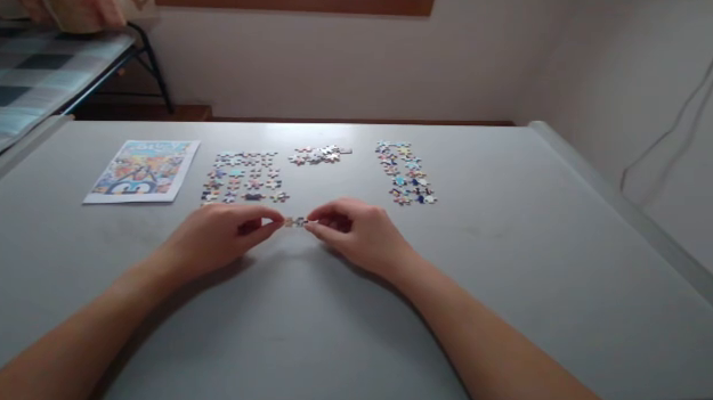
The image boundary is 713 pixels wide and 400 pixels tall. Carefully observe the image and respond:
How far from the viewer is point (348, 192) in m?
0.484

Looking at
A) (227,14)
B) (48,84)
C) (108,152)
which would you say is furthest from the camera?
(227,14)

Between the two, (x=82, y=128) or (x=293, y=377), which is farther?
(x=82, y=128)

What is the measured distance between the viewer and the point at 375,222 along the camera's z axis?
0.364 metres

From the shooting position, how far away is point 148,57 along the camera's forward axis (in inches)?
41.53

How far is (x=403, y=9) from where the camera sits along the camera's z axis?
1.066 meters

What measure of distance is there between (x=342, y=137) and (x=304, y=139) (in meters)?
0.062

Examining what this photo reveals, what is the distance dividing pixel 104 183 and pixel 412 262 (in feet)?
1.323

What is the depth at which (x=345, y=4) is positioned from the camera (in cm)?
104.5

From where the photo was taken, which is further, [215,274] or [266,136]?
[266,136]

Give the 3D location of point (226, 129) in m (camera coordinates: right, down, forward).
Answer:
(-0.212, -0.151, 0.565)

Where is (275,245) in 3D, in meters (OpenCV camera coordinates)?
(-0.088, 0.062, 0.409)

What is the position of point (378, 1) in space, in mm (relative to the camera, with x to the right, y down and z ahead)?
(77, -855, 1040)

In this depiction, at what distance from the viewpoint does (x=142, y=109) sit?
3.929 ft

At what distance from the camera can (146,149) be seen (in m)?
0.511

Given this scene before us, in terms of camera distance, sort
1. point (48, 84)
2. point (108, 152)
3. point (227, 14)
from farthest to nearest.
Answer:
point (227, 14) → point (48, 84) → point (108, 152)

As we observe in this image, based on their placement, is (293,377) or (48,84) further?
(48,84)

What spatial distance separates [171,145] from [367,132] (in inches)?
11.98

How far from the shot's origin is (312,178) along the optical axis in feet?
1.630

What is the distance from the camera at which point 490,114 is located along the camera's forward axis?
57.85 inches

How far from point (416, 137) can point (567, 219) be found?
10.09 inches

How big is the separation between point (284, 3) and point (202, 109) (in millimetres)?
629

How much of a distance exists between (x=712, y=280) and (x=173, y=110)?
1.509m
